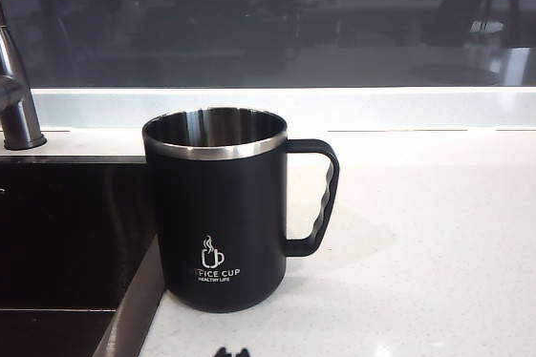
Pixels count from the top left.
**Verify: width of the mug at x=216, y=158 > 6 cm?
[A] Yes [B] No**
A

